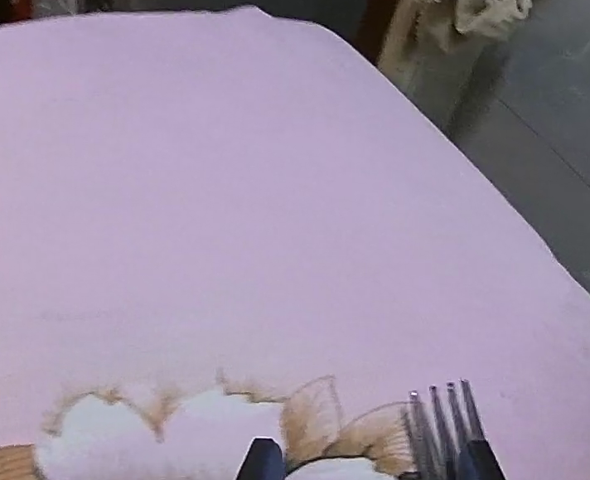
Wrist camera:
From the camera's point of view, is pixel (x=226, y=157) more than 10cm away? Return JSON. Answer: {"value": true}
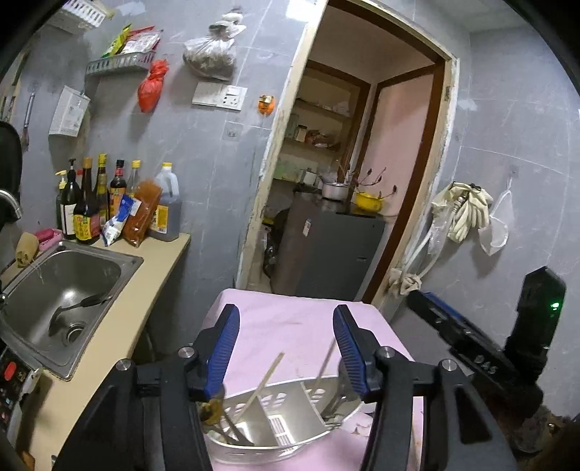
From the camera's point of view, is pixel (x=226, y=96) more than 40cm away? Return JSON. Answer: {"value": true}
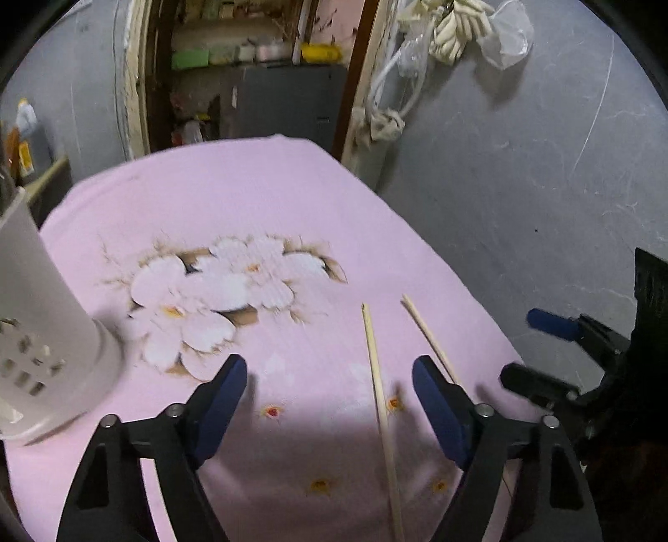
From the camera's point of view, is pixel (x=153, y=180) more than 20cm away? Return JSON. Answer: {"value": true}
